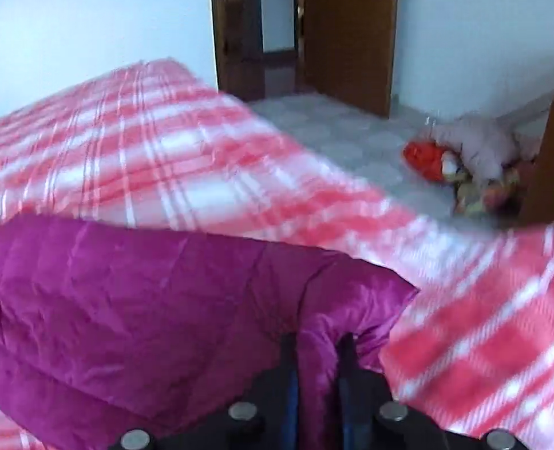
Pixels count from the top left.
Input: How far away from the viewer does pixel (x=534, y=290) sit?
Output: 18.8 cm
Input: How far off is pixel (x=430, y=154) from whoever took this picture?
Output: 127.0 cm
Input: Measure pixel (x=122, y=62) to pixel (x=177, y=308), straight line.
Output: 216.6 cm
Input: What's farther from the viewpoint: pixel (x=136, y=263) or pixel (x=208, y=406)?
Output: pixel (x=136, y=263)
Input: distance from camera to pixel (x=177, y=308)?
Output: 20.2 cm
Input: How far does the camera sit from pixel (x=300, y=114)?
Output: 209.5 cm
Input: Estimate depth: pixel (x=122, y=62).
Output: 185.7 cm
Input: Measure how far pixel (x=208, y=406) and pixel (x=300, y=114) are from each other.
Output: 209.9 cm
